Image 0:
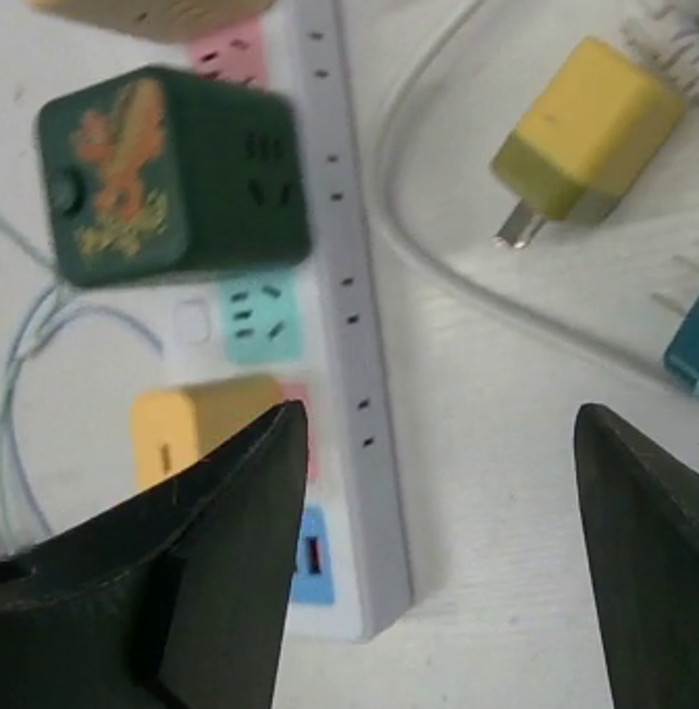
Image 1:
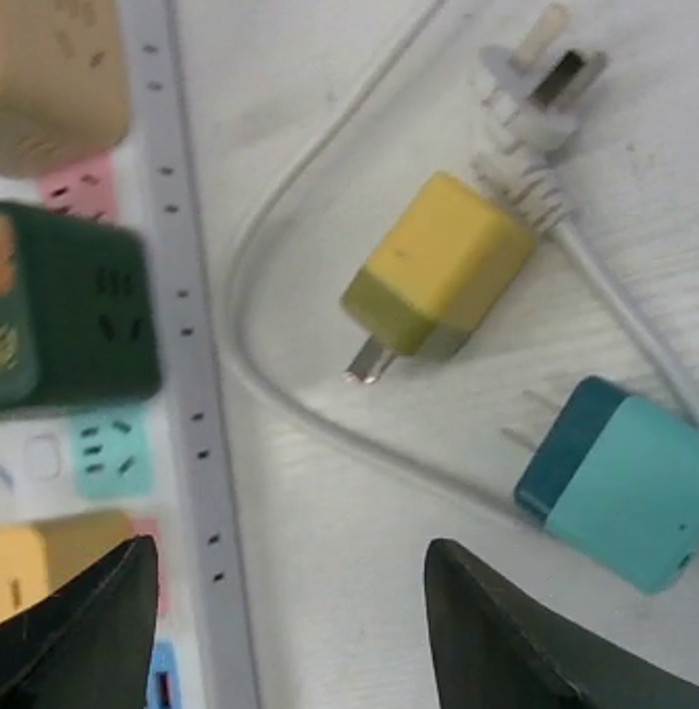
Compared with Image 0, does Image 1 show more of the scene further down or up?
Up
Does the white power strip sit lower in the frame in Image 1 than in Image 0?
Yes
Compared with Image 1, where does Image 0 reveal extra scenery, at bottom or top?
Bottom
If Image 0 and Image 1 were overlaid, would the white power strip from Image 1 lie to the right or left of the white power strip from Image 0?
Left
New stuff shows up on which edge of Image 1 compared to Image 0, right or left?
Right
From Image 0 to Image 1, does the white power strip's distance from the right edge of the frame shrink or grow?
Grow
